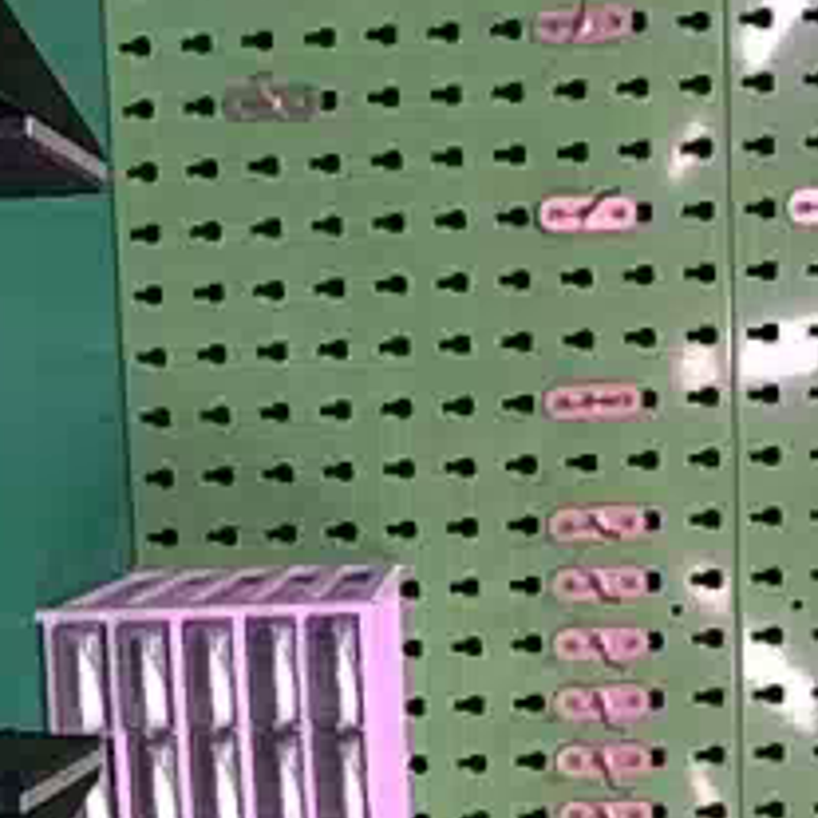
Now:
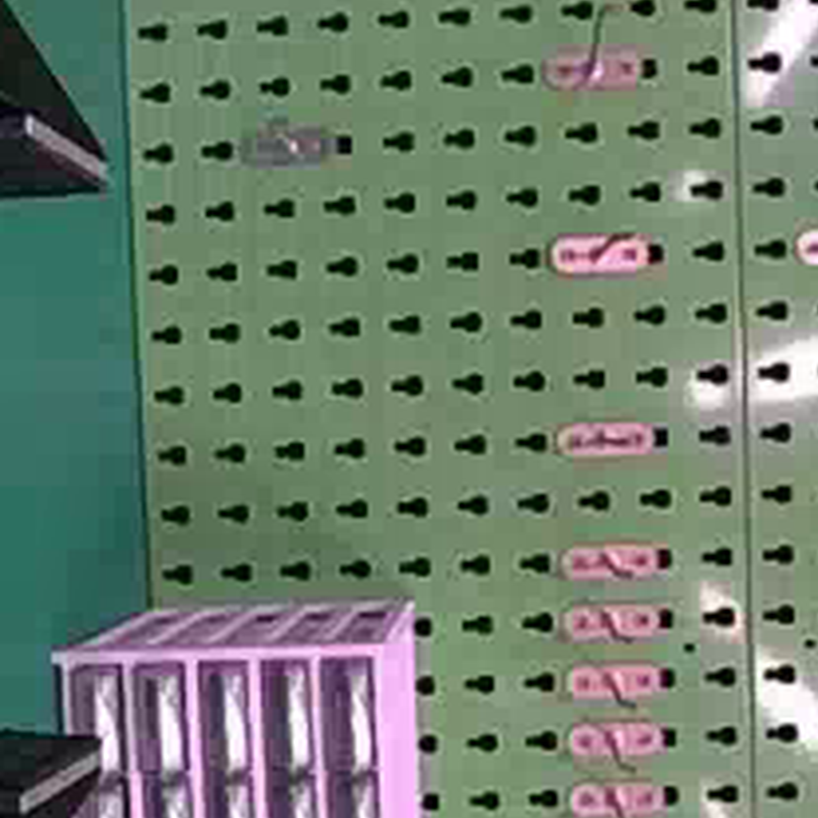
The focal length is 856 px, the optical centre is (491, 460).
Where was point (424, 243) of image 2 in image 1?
[410, 201]
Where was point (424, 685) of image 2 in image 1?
[412, 648]
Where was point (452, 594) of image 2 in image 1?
[439, 557]
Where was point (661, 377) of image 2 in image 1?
[650, 337]
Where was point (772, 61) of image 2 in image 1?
[763, 15]
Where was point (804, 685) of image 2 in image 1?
[791, 647]
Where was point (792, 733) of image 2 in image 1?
[778, 694]
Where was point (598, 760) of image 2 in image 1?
[585, 722]
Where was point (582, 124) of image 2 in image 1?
[571, 80]
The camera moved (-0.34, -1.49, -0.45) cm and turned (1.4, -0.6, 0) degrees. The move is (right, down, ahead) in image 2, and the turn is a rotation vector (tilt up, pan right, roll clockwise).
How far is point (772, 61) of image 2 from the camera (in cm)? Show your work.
Same point in image 1: (763, 15)
Lens distortion: small
Without the rotation = (763, 15) rotated by (-1.4, 0.6, 0) degrees = (769, 40)
Shift in y = 40 - 61 = -21 px
Pixels from centre = 40 - 460 = -420 px
Depth = (focal length × move down - pixels from centre × move ahead) / shift = (856 × (-1.49) - (-420) × (-0.45)) / (-21) = (-1275.44 - 189) / (-21) = -1464.44 / (-21) = 69.7 cm
